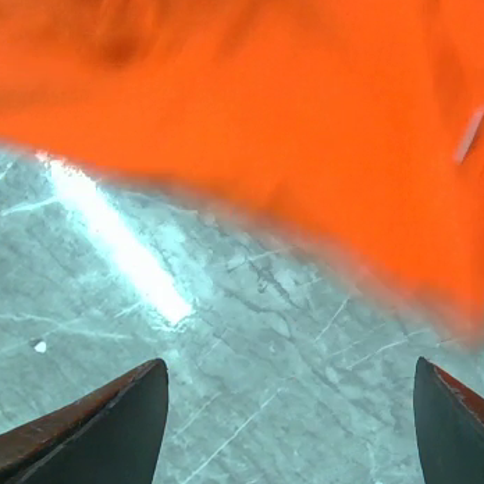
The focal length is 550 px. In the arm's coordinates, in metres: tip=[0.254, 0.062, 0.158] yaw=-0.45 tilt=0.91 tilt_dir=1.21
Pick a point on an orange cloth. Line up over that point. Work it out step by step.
Orange cloth: at (316, 105)
Spot straight below the gripper: (331, 348)
Error right in the image ≈ -0.008 m
Error up in the image ≈ 0.133 m
Image right, in the arm's axes = (cos(yaw), sin(yaw)) = (cos(-0.45), sin(-0.45)) = (0.900, -0.435)
Image up, in the arm's axes = (-sin(yaw), cos(yaw)) = (0.435, 0.900)
Move = error right × image right + error up × image up = -0.008 × (0.900, -0.435) + 0.133 × (0.435, 0.900) = (0.051, 0.123) m
Target = tip + move = (0.254, 0.062) + (0.051, 0.123) = (0.305, 0.185) m
Distance to move = √(0.051² + 0.123²) = 0.133 m
Already lined up (within 0.02 m)? 0.133 ≥ 0.02, so no
